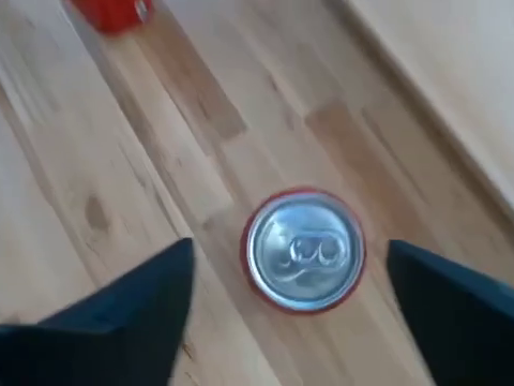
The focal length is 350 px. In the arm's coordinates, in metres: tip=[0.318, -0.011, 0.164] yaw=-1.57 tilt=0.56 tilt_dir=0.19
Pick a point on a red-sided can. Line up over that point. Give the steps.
Red-sided can: at (116, 20)
Going straight down, the gripper lands at: (304, 259)
Gap right in the image ~ -0.163 m
Gap up in the image ~ 0.205 m
Image right, in the arm's axes = (cos(yaw), sin(yaw)) = (cos(-1.57), sin(-1.57)) = (0.001, -1.000)
Image up, in the arm's axes = (-sin(yaw), cos(yaw)) = (1.000, 0.001)
Move = gap right * image right + gap up * image up = -0.163 * (0.001, -1.000) + 0.205 * (1.000, 0.001) = (0.205, 0.163) m
Goal = tip + move = (0.318, -0.011) + (0.205, 0.163) = (0.523, 0.152) m
Distance to move = sqrt(0.205**2 + 0.163**2) = 0.262 m
Lined up already (within 0.02 m)? 0.262 >= 0.02, so no
